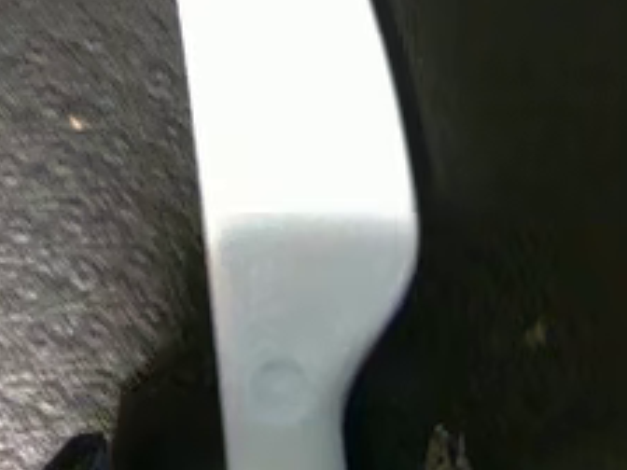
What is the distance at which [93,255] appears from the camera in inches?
4.06

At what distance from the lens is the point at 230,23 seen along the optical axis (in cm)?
9.9

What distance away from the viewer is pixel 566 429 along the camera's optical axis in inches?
4.00

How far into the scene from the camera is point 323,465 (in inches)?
3.88

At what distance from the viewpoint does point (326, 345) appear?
0.099 meters

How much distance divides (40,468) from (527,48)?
0.072 m

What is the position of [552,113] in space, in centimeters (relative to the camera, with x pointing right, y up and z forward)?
(2.7, 1.4, 10.2)

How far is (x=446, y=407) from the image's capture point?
0.330 ft

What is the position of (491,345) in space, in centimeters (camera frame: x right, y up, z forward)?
(1.9, -1.2, 10.1)

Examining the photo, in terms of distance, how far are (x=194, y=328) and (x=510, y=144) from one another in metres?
0.041

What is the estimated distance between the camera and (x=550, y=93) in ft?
0.335

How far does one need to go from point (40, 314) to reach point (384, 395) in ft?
0.130

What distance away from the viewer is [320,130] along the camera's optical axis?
0.099 metres

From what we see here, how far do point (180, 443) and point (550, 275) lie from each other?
44 millimetres
